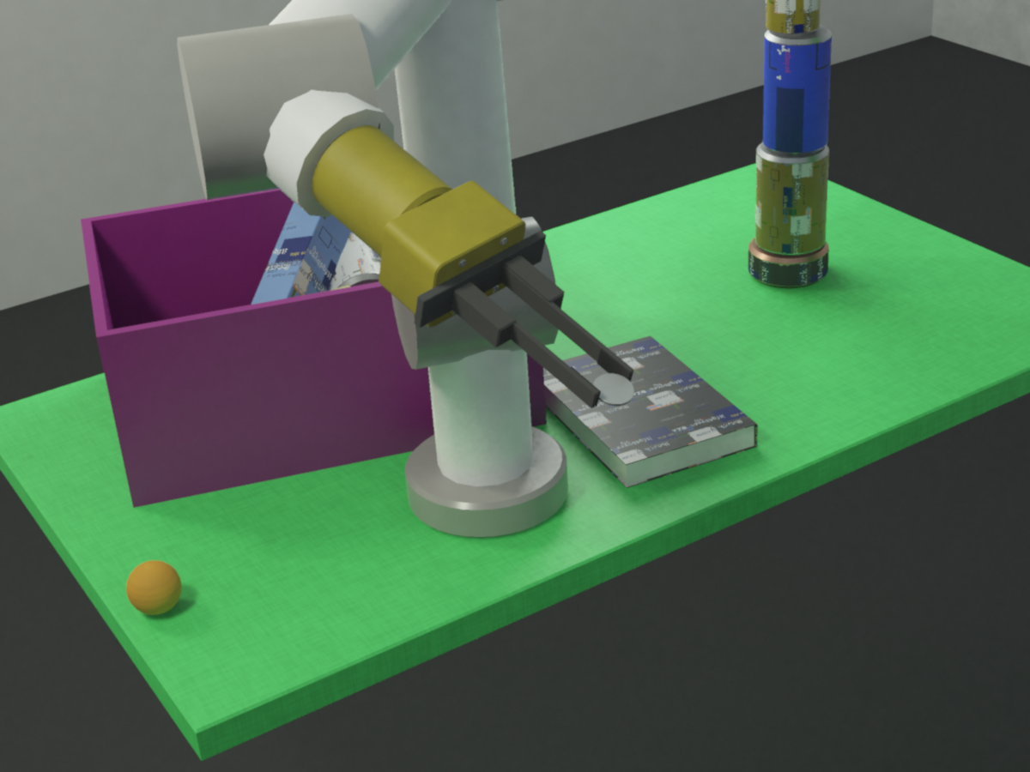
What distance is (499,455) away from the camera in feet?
4.37

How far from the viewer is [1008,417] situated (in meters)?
3.08

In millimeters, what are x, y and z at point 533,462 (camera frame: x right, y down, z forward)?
(16, 65, 1372)

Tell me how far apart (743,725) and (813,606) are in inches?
12.21

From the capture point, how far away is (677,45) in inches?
178.86

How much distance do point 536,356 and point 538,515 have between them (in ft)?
1.37

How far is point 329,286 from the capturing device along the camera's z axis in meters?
1.49

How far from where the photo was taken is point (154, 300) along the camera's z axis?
1.60m

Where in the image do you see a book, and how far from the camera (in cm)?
(656, 418), 144.3 cm

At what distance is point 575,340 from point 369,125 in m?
0.20

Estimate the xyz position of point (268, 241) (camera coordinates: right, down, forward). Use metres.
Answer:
(-0.245, -0.144, 1.602)

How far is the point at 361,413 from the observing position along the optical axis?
56.40 inches

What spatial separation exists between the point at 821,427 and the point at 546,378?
0.26 metres

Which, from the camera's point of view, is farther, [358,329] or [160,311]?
[160,311]

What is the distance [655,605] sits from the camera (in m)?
2.65

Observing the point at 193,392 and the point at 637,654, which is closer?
the point at 193,392

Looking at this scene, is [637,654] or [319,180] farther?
[637,654]

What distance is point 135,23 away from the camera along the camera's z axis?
3664 millimetres
